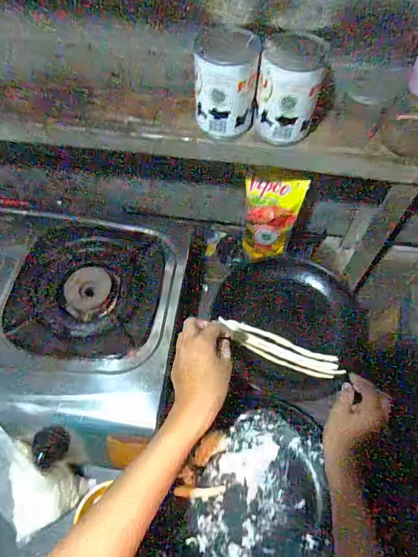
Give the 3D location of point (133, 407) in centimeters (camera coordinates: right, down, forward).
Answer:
(-11.5, 19.5, 57.5)

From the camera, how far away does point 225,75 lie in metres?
0.423

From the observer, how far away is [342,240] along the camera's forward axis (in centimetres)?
60.3

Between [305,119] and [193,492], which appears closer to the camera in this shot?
[305,119]

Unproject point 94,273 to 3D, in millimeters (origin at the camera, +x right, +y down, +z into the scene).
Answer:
(-178, -8, 588)

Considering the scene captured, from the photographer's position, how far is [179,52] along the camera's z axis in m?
0.539

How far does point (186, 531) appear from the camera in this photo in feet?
1.637

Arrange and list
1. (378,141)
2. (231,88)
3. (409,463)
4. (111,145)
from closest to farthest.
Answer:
1. (409,463)
2. (231,88)
3. (378,141)
4. (111,145)

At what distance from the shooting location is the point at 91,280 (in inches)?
23.04

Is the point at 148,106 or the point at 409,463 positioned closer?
the point at 409,463

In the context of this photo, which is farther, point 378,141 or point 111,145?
point 111,145

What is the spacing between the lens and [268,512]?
0.519 meters

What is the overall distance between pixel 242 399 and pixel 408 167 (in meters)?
0.407

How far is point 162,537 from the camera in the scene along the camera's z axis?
488 millimetres

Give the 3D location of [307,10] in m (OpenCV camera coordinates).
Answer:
(0.111, -0.302, 0.429)

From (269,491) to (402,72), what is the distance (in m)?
0.577

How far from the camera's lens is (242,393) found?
23.14 inches

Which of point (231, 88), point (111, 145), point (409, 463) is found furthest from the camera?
point (111, 145)

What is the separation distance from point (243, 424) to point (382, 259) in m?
0.321

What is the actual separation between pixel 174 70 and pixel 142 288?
12.80 inches

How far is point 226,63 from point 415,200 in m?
0.312

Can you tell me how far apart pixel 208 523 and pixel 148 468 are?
0.658 ft

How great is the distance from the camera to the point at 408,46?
446mm
